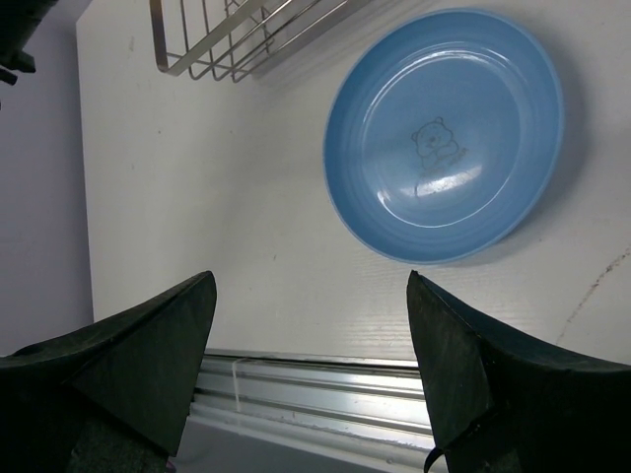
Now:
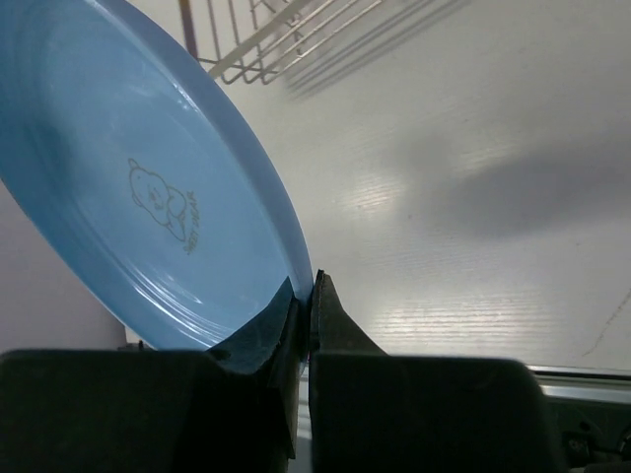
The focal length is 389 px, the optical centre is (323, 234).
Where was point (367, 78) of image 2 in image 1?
[333, 74]
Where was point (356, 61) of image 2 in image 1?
[323, 57]
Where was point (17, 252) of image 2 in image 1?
out of view
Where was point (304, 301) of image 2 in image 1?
on the gripper
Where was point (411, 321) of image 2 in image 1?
[375, 322]
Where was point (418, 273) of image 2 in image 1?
[382, 272]
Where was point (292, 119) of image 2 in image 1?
[260, 117]
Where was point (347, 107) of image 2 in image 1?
[314, 104]
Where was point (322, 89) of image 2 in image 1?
[290, 85]
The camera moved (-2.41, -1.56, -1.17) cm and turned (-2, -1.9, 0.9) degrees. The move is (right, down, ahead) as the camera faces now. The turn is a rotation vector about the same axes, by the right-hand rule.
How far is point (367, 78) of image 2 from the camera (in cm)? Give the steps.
Same point in image 1: (333, 74)
Lens distortion: small
With the camera's turn undone = (333, 74) rotated by (2, 1.9, -0.9) degrees = (344, 57)
Shift in x = 344 − 367 = -23 px
Pixels from centre = 344 − 323 = 21 px
Depth = (focal length × move right − pixels from centre × move ahead) ÷ shift = (389 × (-2.41) − 21 × (-1.17)) ÷ (-23) = (-937.49 − (-24.57)) ÷ (-23) = -912.92 ÷ (-23) = 39.7 cm
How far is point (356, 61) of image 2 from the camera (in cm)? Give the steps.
Same point in image 1: (323, 57)
Lens distortion: small
With the camera's turn undone = (323, 57) rotated by (2, 1.9, -0.9) degrees = (333, 40)
Shift in x = 333 − 356 = -23 px
Pixels from centre = 333 − 323 = 10 px
Depth = (focal length × move right − pixels from centre × move ahead) ÷ shift = (389 × (-2.41) − 10 × (-1.17)) ÷ (-23) = (-937.49 − (-11.7)) ÷ (-23) = -925.79 ÷ (-23) = 40.3 cm
